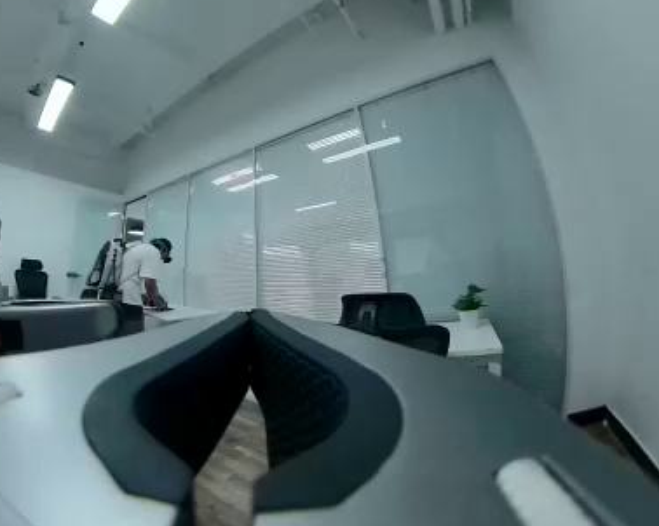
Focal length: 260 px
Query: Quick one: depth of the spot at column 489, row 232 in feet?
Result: 5.4 ft
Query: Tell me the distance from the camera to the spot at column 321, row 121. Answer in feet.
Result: 6.9 ft
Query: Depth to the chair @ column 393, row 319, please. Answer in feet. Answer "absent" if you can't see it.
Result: 3.5 ft
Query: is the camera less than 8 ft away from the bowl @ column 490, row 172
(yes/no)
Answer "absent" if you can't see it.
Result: absent
